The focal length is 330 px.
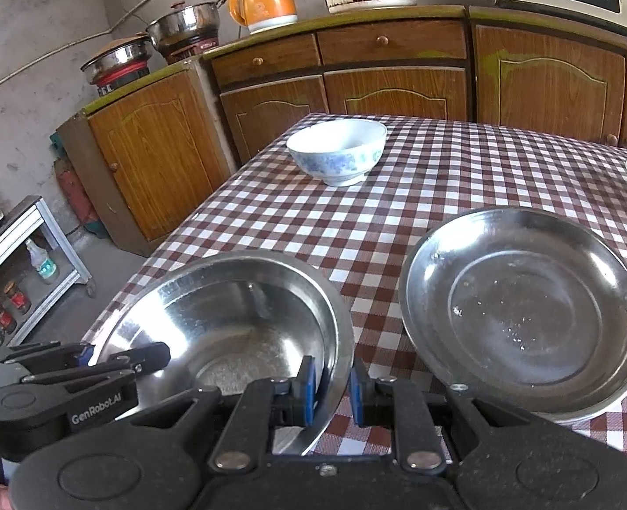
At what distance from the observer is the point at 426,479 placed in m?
0.046

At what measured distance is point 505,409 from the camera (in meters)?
0.066

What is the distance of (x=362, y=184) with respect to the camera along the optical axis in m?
0.416

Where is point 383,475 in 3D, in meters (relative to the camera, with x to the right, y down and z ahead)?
(0.012, 0.040, 0.048)

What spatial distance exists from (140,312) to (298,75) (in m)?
0.823

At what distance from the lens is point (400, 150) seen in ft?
1.569

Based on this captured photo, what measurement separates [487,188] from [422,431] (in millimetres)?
376

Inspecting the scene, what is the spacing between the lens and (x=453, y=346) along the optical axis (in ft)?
0.701

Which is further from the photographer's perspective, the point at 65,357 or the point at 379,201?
the point at 379,201

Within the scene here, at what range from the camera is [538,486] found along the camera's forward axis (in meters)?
0.036

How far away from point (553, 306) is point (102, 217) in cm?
161.1

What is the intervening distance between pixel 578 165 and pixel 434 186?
0.269 m

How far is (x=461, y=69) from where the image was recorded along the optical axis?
61.3cm

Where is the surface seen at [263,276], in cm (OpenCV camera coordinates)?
(-3.0, 1.3, 19.2)

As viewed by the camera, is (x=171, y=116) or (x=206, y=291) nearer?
(x=206, y=291)

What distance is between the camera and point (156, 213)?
1.097 metres

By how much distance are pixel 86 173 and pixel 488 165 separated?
1.392 meters

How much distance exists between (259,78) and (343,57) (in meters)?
0.270

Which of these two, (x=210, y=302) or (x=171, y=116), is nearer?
(x=210, y=302)

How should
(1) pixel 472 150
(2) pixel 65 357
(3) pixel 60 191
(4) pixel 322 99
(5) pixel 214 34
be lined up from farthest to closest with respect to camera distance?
(3) pixel 60 191 > (5) pixel 214 34 > (4) pixel 322 99 > (1) pixel 472 150 > (2) pixel 65 357

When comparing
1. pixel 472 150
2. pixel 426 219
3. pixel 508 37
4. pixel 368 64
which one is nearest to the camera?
pixel 426 219

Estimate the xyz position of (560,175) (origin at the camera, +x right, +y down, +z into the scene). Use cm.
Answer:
(34.8, -12.3, 35.6)

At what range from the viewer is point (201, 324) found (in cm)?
19.7
